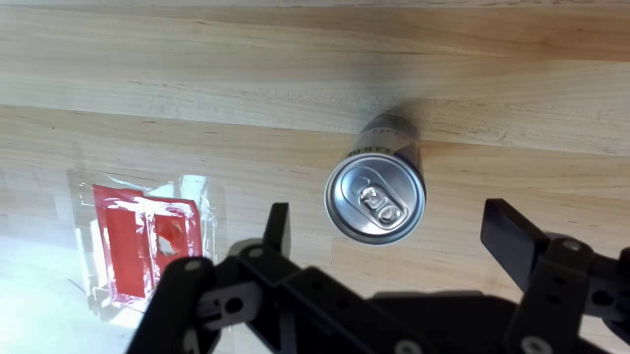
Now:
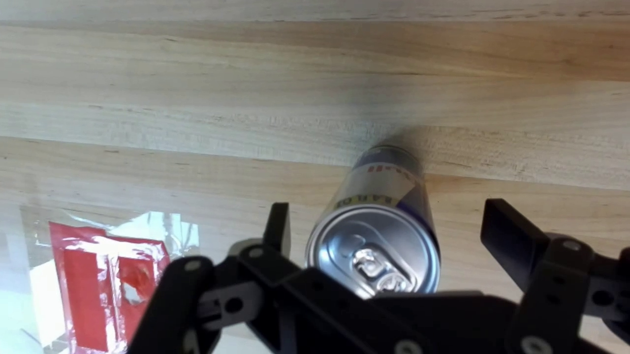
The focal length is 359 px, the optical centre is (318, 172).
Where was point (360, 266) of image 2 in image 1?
[366, 201]
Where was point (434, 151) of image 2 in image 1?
[429, 120]
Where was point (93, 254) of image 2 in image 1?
[132, 213]
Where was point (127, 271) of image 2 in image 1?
[162, 226]
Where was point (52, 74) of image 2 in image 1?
[96, 53]
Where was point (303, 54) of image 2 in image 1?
[317, 36]
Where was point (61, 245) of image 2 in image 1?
[103, 205]
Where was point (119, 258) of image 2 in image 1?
[155, 216]
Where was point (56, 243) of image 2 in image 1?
[99, 203]
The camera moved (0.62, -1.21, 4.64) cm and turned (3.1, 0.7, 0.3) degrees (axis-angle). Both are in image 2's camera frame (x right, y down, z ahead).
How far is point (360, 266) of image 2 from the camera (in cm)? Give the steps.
In image 1: (366, 201)
Lens distortion: small
Corrected for the turn = (366, 201) rotated by (-3.1, -0.7, -0.3) degrees = (362, 220)
Disparity in y = 220 - 266 = -46 px
Pixels from centre = 220 - 172 = 48 px
Depth = (focal length · move down - pixels from centre · move ahead) / disparity = (359 · (-1.21) - 48 · 4.64) / (-46) = (-434.39 - 222.72) / (-46) = -657.11 / (-46) = 14.3 cm
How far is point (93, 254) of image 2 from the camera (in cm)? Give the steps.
In image 1: (132, 213)
Lens distortion: small
Corrected for the turn = (132, 213) rotated by (-3.1, -0.7, -0.3) degrees = (125, 234)
Disparity in x = 125 - 93 = 32 px
Pixels from centre = 125 - 318 = -193 px
Depth = (focal length · move right - pixels from centre · move ahead) / disparity = (359 · 0.62 - (-193) · 4.64) / 32 = (222.58 - (-895.52)) / 32 = 1118.1 / 32 = 34.9 cm
